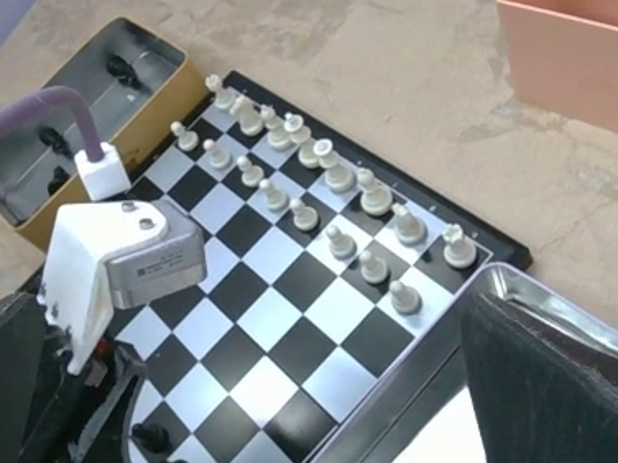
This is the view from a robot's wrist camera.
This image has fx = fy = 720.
Determine whether the point at (377, 238) or the point at (556, 449) is closer to the camera.

the point at (556, 449)

Tell me if the point at (551, 64) is beyond 58 centimetres from the camera. (yes/no)

no

Is the point at (607, 284) more remote from the camera than the point at (28, 28)? (yes/no)

no

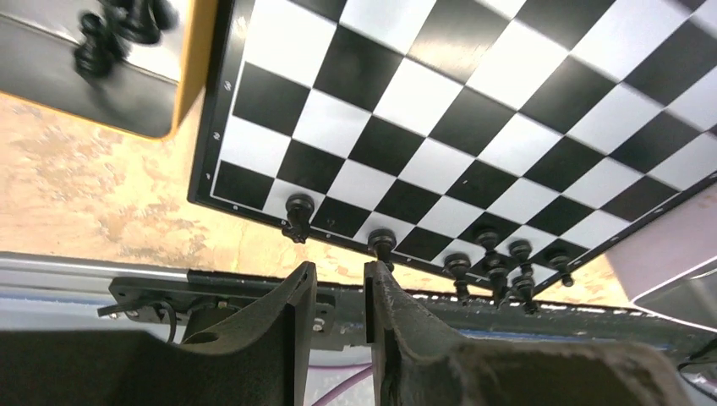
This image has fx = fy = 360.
Determine whether the point at (340, 211) or the point at (676, 85) is closer to the camera.

the point at (676, 85)

Tell me if the point at (521, 41) is beyond 30 centimetres from the camera. (yes/no)

no

Is the point at (59, 251) more remote from the camera than the point at (484, 154)? (yes/no)

yes

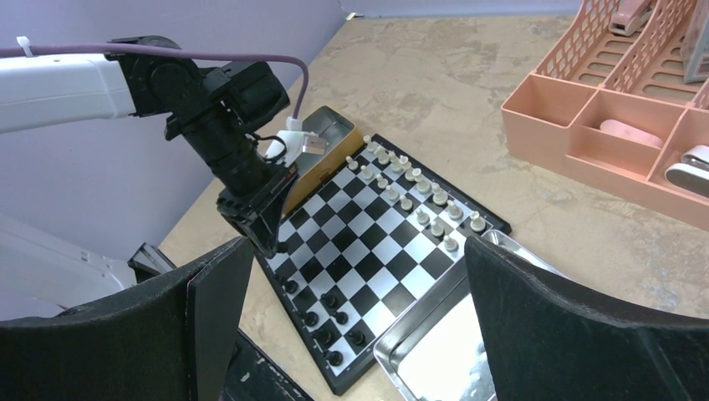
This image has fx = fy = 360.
Determine whether the point at (592, 79) or the point at (134, 159) is closer to the camera.

the point at (592, 79)

Tell me if the point at (649, 32) is beyond 20 centimetres from the camera. (yes/no)

yes

Is the point at (150, 315) more remote from the camera than the point at (432, 178)? (yes/no)

no

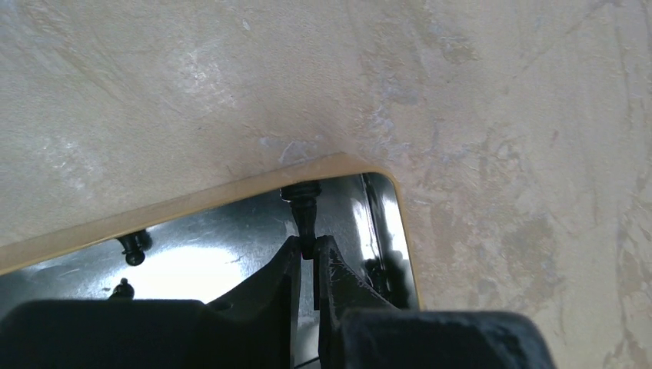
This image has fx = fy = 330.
Determine whether the point at (530, 164) or the point at (157, 101) is closer to the camera.

the point at (157, 101)

Tell me if the point at (535, 51) is beyond 45 centimetres from the camera. (yes/no)

no

Is the point at (371, 101) more remote from the camera than the point at (551, 201)? (yes/no)

no

